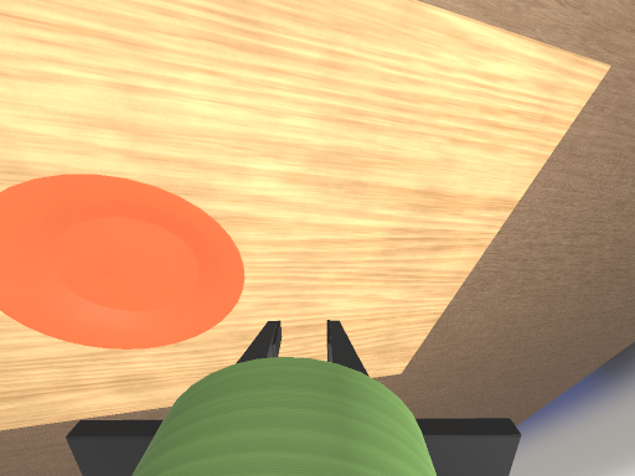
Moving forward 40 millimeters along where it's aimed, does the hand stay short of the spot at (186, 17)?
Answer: Yes
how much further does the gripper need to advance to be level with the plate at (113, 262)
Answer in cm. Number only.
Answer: 10.2
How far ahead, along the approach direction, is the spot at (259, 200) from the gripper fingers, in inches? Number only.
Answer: 4.8
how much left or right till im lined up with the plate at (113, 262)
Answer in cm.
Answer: left: 17.4
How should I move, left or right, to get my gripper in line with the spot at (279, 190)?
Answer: left
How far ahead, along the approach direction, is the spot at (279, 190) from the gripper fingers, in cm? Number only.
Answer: 12.4
